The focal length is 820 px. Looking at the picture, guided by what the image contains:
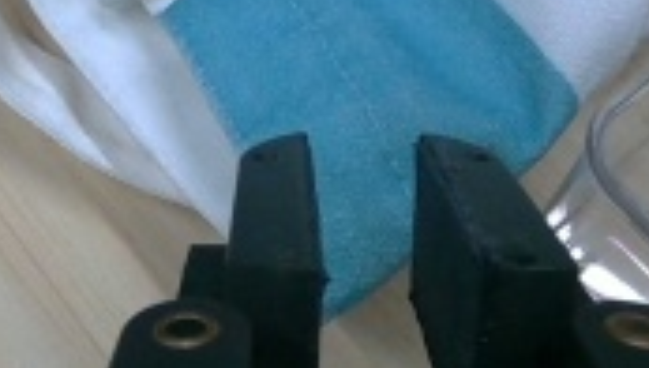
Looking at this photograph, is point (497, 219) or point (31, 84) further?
point (31, 84)

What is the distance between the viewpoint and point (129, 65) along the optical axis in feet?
0.582

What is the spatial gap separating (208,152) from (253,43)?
0.025 metres

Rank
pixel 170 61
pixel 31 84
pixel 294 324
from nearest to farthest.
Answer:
pixel 294 324
pixel 170 61
pixel 31 84

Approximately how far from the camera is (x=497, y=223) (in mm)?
85

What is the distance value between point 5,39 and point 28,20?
0.011m

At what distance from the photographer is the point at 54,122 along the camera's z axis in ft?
0.636

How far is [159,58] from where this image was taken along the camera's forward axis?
17.7cm

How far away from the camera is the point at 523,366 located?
7.9 cm

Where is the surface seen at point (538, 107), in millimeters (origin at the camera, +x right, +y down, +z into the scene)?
(38, -14, 146)

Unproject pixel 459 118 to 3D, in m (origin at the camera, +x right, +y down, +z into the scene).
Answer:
(0.024, -0.012, 0.146)

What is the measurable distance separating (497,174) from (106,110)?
0.419ft

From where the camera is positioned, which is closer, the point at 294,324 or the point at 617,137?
the point at 294,324

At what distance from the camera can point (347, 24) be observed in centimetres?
16.1

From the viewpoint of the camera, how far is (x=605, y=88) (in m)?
0.204

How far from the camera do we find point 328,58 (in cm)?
15.9

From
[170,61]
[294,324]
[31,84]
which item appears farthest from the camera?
[31,84]

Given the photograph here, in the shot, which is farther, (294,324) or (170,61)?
(170,61)

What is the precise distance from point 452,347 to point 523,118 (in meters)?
0.067

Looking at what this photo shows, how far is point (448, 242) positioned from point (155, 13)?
0.110 m

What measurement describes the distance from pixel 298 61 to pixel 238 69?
0.041ft

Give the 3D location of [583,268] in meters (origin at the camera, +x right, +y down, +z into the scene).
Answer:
(0.058, 0.019, 0.188)

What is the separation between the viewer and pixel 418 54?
15.8cm
